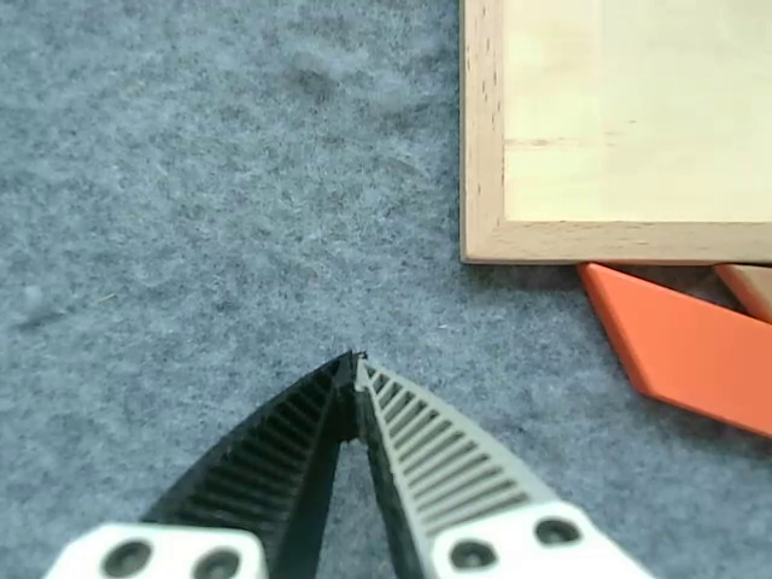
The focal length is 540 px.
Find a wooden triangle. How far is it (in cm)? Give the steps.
Location: (695, 355)
Endpoints: (659, 399), (693, 298)
Size in the image = sqrt((693 - 659)^2 + (399 - 298)^2) = 107 px
True size ≈ 2.5 cm
Depth = focal length * true size / size in the image = 540 * 2.5 / 107 = 12.6 cm
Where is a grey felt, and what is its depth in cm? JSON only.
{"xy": [229, 171], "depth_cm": 13.8}
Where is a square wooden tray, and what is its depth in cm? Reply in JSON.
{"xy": [618, 117], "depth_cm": 13.8}
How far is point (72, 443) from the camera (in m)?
0.13
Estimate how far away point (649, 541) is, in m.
0.13
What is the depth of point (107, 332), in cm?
13.5
